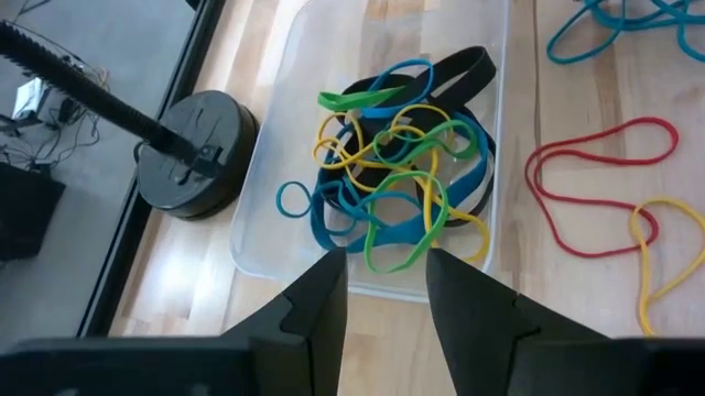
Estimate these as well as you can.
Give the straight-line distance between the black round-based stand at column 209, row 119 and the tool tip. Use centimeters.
Distance is 28.0 cm.
